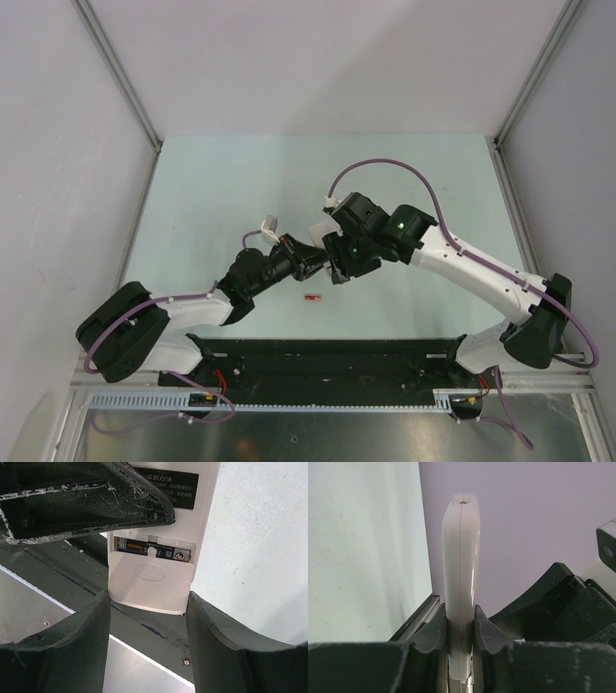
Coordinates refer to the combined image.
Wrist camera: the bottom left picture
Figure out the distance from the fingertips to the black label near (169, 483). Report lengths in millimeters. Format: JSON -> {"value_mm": 70}
